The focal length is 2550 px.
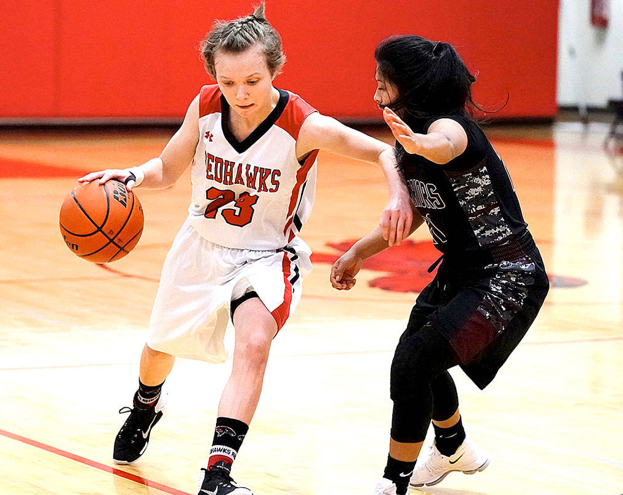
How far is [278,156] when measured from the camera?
682 centimetres

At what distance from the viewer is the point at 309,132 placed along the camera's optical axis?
6.84 m

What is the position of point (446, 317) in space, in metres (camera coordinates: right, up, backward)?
(0.33, -0.17, -6.19)

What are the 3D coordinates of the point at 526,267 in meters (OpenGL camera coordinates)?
(0.54, -0.05, -6.37)

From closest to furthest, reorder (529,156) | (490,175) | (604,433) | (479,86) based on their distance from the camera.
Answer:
(490,175) < (604,433) < (529,156) < (479,86)

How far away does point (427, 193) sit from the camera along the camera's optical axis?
20.9ft

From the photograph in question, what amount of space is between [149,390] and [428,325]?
1.33m

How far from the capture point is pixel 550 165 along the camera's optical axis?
25.8 metres

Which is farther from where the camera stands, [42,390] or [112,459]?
[42,390]

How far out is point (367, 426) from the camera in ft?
26.7

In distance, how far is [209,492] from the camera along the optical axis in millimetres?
6074

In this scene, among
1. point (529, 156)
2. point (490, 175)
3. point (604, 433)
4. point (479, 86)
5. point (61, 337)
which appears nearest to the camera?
point (490, 175)

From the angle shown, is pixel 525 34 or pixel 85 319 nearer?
pixel 85 319

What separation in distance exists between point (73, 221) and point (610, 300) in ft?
19.8

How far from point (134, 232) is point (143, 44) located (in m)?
22.6

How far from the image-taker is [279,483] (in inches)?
274

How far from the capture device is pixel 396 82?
6.34 meters

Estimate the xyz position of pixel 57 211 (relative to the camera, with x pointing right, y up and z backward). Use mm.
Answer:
(-1739, 245, -17449)

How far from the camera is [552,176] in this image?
2381 cm

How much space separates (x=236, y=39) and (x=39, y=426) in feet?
6.13

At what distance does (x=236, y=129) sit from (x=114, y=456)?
1045mm

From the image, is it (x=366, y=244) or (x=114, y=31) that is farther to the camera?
(x=114, y=31)

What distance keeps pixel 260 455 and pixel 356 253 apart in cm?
104
